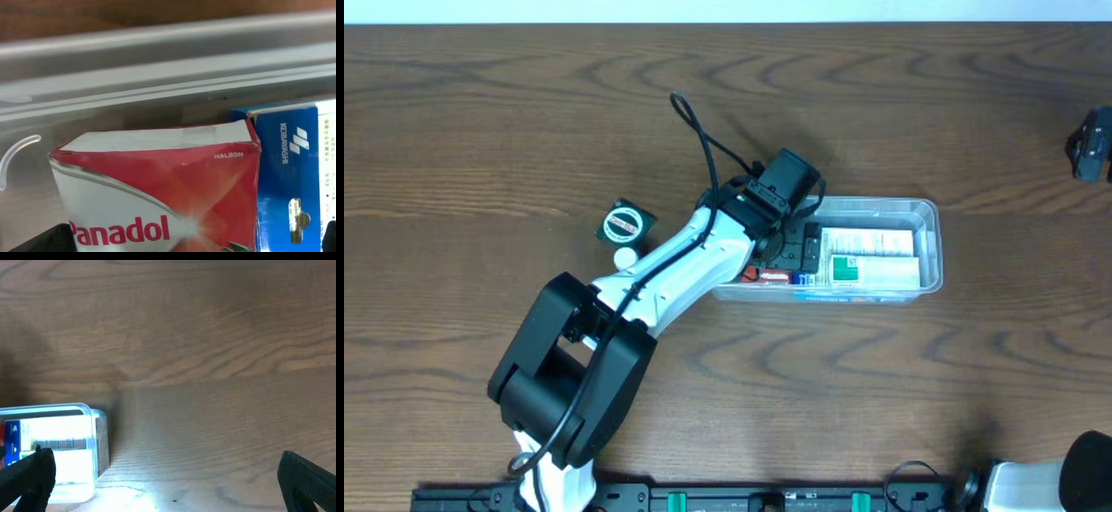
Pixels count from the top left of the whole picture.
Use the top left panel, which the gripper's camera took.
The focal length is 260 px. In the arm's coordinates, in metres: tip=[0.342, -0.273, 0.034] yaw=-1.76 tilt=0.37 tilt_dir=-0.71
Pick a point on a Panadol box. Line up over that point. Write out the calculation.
Panadol box: pixel (161, 201)
Spot straight below the gripper: (190, 236)
Error right in the image ≈ -0.012 m
Error up in the image ≈ 0.021 m
Image right, in the arm's axes = (cos(yaw), sin(yaw)) = (cos(-1.76), sin(-1.76)) = (-0.188, -0.982)
Image up, in the arm's axes = (-sin(yaw), cos(yaw)) = (0.982, -0.188)
Move = error right × image right + error up × image up = -0.012 × (-0.188, -0.982) + 0.021 × (0.982, -0.188) = (0.023, 0.008) m
Target = tip + move = (0.342, -0.273) + (0.023, 0.008) = (0.365, -0.265) m
Distance to move = √(0.023² + 0.008²) = 0.024 m
Lined up before moving (within 0.02 m)? 0.024 ≥ 0.02, so no
